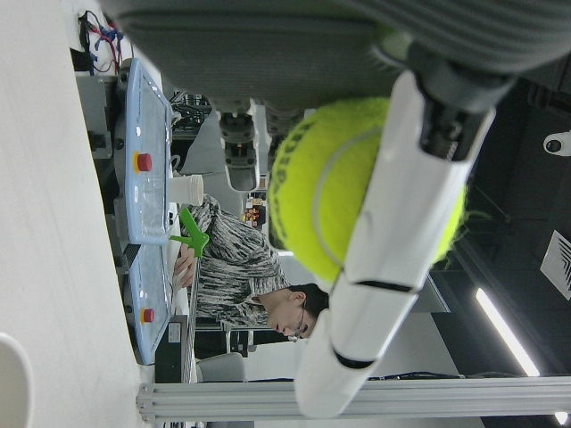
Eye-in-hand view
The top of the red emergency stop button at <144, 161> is 1.4 inches above the table.
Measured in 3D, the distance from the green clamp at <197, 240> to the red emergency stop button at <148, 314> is 14.9 inches.
